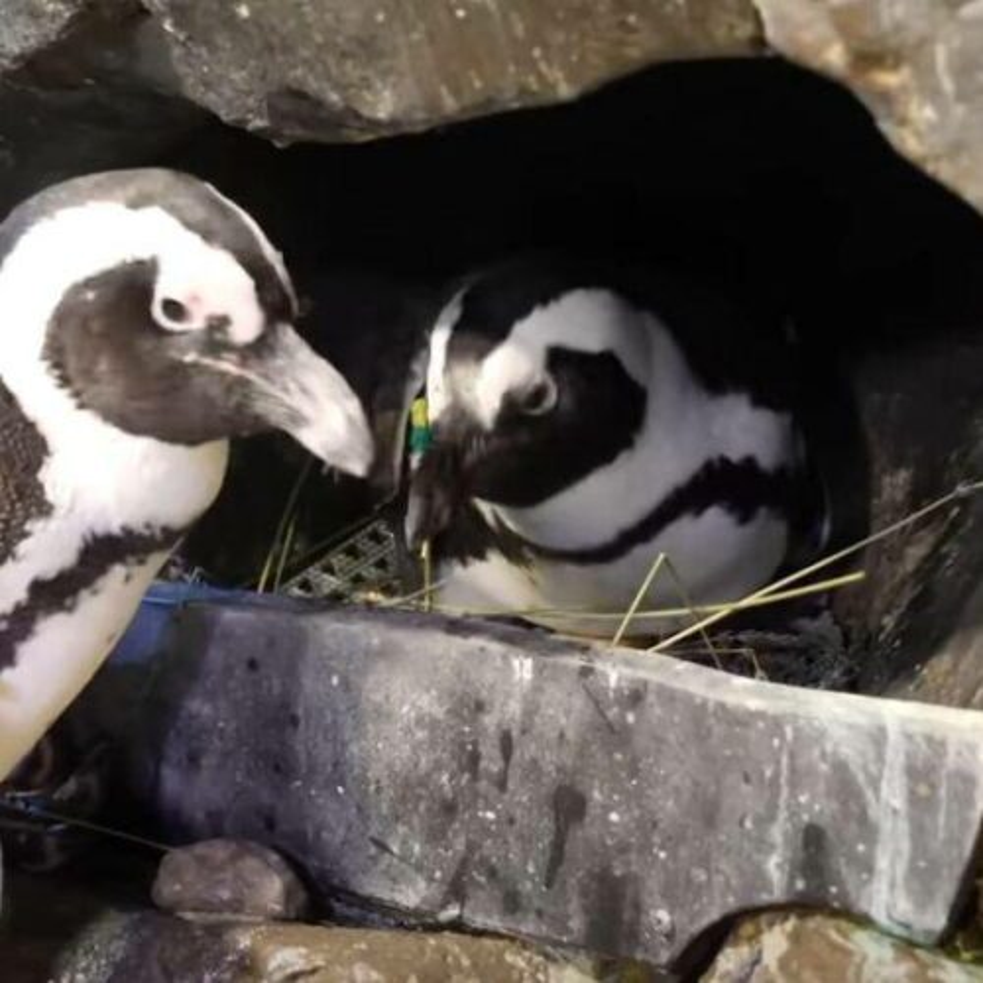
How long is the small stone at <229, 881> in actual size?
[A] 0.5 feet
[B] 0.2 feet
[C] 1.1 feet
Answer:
[B] 0.2 feet
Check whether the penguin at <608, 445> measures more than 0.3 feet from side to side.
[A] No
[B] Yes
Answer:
[B] Yes
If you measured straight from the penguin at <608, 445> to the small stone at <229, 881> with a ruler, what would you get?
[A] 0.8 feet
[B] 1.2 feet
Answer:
[B] 1.2 feet
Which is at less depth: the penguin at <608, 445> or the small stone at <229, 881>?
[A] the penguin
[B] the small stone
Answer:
[B] the small stone
